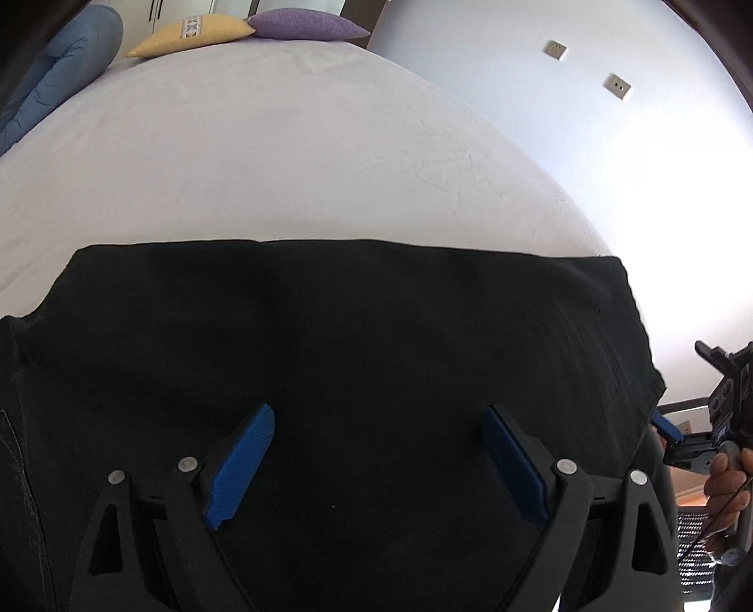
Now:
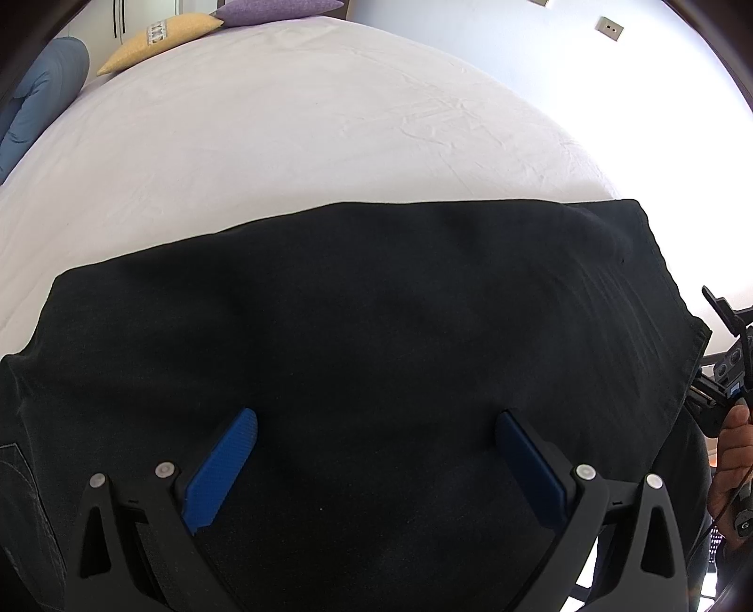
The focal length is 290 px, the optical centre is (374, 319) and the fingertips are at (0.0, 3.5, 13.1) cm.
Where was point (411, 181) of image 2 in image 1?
[421, 225]
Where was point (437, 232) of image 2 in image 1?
[445, 271]
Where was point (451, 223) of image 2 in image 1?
[456, 265]
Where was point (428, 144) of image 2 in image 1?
[439, 191]
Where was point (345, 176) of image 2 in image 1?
[365, 212]
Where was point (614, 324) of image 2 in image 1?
[588, 363]
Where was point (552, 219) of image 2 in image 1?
[540, 270]
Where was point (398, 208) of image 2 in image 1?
[412, 249]
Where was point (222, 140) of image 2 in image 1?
[253, 156]
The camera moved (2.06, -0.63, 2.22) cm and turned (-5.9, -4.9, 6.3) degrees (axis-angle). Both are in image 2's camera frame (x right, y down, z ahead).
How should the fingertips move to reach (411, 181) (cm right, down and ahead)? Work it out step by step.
Same point in image 1: (421, 225)
Lens distortion: small
Corrected for the turn = (421, 225) rotated by (5.9, 4.9, -6.3) degrees = (436, 183)
Disparity in x = 436 − 411 = 25 px
Pixels from centre = 436 − 374 = 62 px
Depth = (focal length × move right − pixels from centre × move ahead) ÷ disparity = (290 × 2.06 − 62 × 2.22) ÷ 25 = (597.4 − 137.64) ÷ 25 = 459.76 ÷ 25 = 18.4 cm
Right of the camera ≈ 2.5 cm
Down from the camera ≈ -9.6 cm
Offset = (right, down, depth) − fingertips = (2.5, -9.6, 18.4) − (0.0, 3.5, 13.1) = (2.5, -13.1, 5.3) cm
If I closed now, would that point be between the fingertips? no
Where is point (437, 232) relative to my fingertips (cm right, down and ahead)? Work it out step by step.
Same point in image 1: (445, 271)
Lens distortion: small
Corrected for the turn = (445, 271) rotated by (5.9, 4.9, -6.3) degrees = (466, 229)
Disparity in x = 466 − 437 = 29 px
Pixels from centre = 466 − 374 = 92 px
Depth = (focal length × move right − pixels from centre × move ahead) ÷ disparity = (290 × 2.06 − 92 × 2.22) ÷ 29 = (597.4 − 204.24) ÷ 29 = 393.16 ÷ 29 = 13.6 cm
Right of the camera ≈ 3.1 cm
Down from the camera ≈ -4.3 cm
Offset = (right, down, depth) − fingertips = (3.1, -4.3, 13.6) − (0.0, 3.5, 13.1) = (3.1, -7.8, 0.5) cm
If I closed now, would that point be between the fingertips? no
